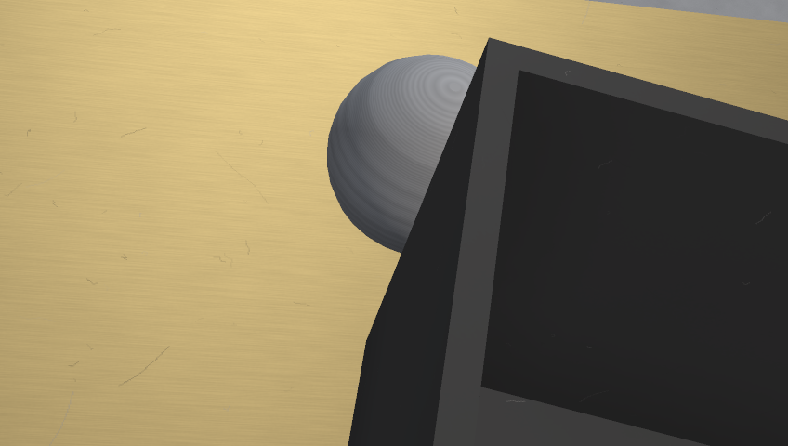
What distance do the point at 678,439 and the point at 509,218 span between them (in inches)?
3.84

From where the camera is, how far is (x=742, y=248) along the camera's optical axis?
464 mm

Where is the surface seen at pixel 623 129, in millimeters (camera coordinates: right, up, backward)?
(53, 22, -439)

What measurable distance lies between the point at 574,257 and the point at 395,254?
0.276 ft

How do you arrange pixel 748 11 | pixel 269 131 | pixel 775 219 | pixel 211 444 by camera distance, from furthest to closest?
pixel 748 11
pixel 269 131
pixel 211 444
pixel 775 219

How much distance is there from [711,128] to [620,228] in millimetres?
41

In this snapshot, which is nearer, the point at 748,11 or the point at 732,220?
the point at 732,220

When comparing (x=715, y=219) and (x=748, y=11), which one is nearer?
(x=715, y=219)

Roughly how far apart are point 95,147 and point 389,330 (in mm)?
119

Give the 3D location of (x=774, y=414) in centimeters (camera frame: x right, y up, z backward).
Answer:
(10.3, -5.2, -51.1)

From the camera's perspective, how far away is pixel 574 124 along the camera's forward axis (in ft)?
1.442

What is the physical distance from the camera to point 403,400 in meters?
0.414

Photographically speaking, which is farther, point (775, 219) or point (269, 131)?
point (269, 131)

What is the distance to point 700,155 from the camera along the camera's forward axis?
442 millimetres

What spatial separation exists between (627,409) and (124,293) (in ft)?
0.461

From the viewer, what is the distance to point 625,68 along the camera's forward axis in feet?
2.035

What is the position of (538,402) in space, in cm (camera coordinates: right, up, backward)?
(4.0, -4.9, -52.0)

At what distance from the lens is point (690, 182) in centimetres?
44.9

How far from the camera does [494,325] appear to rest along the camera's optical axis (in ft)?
1.633

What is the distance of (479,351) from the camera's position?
37.4cm

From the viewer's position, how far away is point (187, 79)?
0.568m

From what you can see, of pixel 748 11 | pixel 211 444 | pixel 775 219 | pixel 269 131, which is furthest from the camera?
pixel 748 11

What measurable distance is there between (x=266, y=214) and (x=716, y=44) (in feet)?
0.604
